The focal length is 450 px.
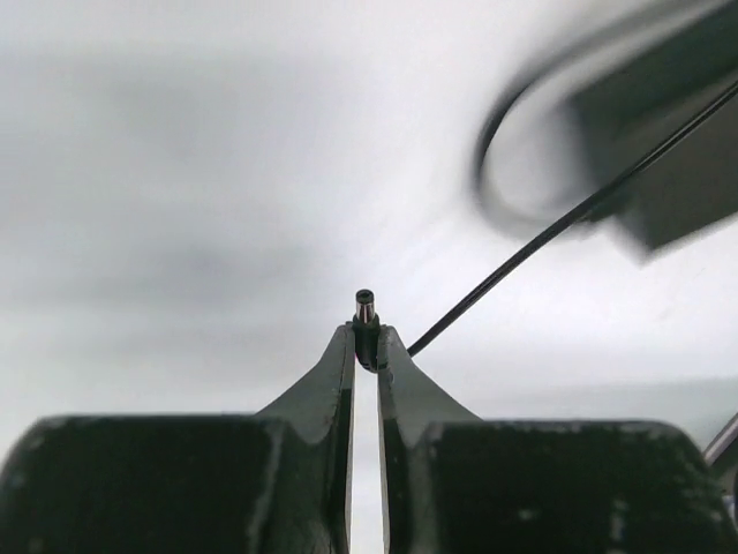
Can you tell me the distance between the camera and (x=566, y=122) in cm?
16.4

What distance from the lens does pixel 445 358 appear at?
0.786 feet

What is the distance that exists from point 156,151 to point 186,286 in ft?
0.20

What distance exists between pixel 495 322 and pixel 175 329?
0.505 feet

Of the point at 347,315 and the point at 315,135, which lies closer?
the point at 315,135

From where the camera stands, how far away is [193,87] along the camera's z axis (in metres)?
0.14

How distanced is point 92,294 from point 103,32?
10.6 cm

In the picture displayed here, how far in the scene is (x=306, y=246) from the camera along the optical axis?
7.35 inches

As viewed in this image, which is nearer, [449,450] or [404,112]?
[449,450]

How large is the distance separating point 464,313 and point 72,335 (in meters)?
0.18

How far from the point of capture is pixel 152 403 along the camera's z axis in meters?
0.24

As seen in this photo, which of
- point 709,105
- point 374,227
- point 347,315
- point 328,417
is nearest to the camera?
point 328,417

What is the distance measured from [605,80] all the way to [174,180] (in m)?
0.16

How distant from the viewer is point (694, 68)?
137 millimetres

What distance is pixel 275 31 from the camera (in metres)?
0.14

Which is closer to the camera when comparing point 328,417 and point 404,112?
point 328,417

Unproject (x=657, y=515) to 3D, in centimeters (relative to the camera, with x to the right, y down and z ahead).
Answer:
(1.9, 1.6, 3.0)

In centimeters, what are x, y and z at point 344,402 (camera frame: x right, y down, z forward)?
(-0.6, 2.4, 8.7)

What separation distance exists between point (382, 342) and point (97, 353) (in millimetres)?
159

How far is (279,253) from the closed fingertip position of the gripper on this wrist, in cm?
6.0

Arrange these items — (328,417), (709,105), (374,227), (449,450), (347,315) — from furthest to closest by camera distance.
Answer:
(347,315) > (374,227) > (709,105) > (328,417) > (449,450)

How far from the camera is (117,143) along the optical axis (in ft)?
0.50

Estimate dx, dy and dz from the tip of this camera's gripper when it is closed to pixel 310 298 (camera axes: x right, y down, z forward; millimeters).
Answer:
(-26, -10, 55)

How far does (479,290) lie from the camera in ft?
0.69

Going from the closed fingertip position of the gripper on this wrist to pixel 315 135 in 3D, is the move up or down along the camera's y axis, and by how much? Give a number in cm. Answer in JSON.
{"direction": "up", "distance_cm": 6.9}

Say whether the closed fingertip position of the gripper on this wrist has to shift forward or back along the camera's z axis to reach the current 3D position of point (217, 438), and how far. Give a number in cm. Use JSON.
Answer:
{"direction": "back", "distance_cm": 11.6}

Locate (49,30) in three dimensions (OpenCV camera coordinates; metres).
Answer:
(-0.095, -0.073, 0.131)
